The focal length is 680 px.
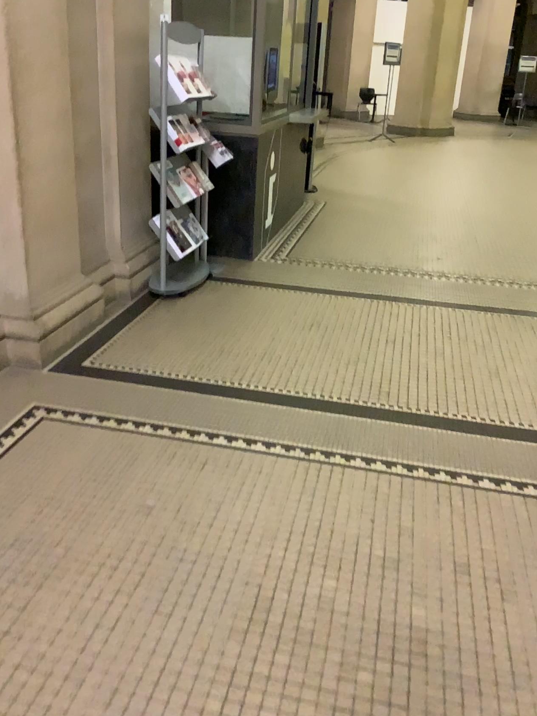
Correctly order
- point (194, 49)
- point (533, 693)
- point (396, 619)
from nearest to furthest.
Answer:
1. point (533, 693)
2. point (396, 619)
3. point (194, 49)

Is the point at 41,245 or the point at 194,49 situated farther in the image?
the point at 194,49

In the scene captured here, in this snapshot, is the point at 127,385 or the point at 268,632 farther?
the point at 127,385

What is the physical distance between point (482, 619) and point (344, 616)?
390mm

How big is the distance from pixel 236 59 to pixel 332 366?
268 centimetres

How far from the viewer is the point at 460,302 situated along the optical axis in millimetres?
4539

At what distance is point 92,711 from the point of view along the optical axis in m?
1.62

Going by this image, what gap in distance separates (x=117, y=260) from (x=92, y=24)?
1.35 m

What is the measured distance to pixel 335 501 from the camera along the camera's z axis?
7.99 ft

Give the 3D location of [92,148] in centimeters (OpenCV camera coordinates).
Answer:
(-98, -116, 371)

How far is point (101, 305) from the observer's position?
158 inches

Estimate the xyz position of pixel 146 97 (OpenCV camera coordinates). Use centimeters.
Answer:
(-76, -163, 420)

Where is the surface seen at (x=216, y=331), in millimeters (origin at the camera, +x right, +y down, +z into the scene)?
(-292, -152, 3843)

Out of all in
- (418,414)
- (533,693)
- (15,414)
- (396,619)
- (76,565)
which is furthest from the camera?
(418,414)

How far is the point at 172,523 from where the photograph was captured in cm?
228

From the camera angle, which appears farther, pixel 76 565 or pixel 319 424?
pixel 319 424

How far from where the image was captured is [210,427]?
2.87m

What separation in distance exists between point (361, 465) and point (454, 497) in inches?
14.5

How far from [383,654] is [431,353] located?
84.1 inches

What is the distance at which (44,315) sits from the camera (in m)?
3.34

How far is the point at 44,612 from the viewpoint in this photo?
1882 mm

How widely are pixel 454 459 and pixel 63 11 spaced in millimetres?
2704

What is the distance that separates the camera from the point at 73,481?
245 centimetres
